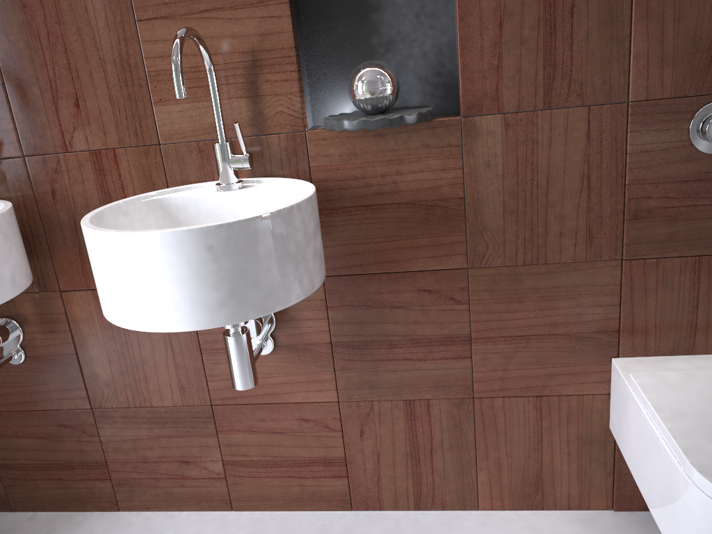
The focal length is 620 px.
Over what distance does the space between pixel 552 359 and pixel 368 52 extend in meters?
0.78

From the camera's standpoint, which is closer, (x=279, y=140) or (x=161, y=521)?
(x=279, y=140)

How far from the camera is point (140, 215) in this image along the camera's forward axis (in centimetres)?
124

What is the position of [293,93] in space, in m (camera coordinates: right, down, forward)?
(-0.13, -0.35, 1.24)

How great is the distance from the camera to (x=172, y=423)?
60.6 inches

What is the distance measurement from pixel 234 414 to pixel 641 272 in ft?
3.23

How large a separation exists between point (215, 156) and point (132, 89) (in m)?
0.23

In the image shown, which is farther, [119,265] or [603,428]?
[603,428]

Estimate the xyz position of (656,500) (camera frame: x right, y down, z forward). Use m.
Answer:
(0.54, 0.42, 1.10)

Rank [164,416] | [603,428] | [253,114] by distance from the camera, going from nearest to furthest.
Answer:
[253,114]
[603,428]
[164,416]

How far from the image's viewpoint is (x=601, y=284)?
4.26ft

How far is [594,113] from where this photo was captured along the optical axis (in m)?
1.19

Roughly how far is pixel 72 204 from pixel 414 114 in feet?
2.59

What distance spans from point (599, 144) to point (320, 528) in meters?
1.09

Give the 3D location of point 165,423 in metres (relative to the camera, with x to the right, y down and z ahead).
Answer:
(-0.48, 0.39, 1.54)

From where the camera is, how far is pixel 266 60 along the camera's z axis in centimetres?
123

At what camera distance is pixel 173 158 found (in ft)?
4.32

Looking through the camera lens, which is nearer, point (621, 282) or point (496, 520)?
point (621, 282)

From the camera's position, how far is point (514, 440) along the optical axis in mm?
1445

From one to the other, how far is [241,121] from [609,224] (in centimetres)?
78

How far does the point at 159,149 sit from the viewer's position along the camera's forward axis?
131cm

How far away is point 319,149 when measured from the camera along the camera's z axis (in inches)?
50.2

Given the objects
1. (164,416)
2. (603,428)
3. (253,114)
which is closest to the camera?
(253,114)
